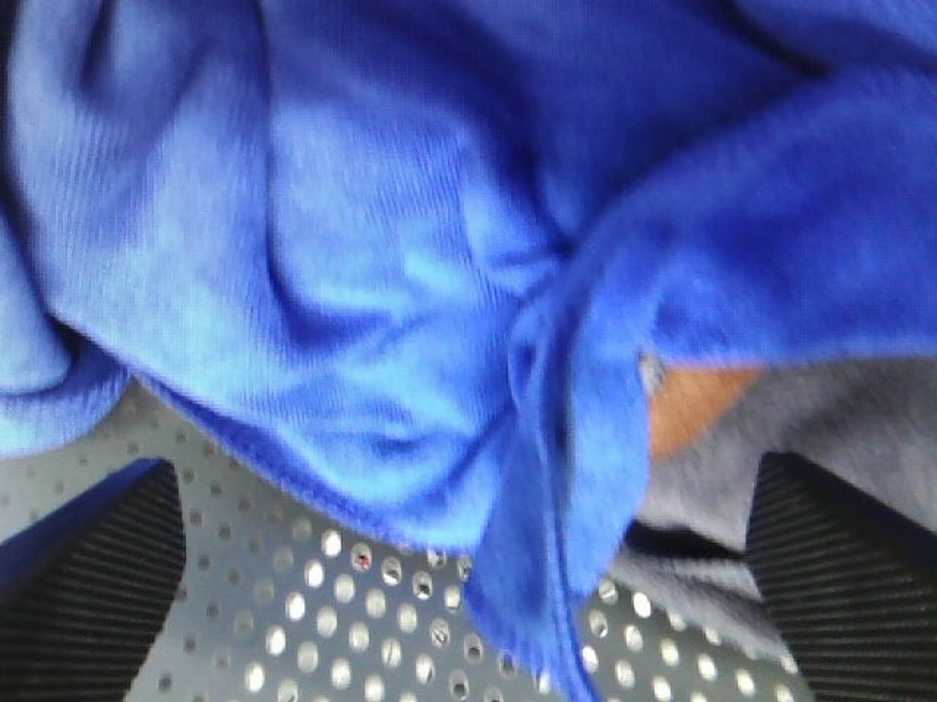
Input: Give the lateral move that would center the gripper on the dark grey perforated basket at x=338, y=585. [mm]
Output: 36 millimetres to the left
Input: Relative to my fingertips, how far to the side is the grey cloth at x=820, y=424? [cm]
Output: 7.5 centimetres to the right
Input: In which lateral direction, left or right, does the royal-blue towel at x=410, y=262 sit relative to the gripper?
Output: left
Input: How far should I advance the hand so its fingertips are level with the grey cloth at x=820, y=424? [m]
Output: 0.032 metres
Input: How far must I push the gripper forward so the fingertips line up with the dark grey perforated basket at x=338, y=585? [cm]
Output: 7.0 centimetres
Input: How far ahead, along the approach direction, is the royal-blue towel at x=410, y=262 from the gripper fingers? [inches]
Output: 2.3 inches
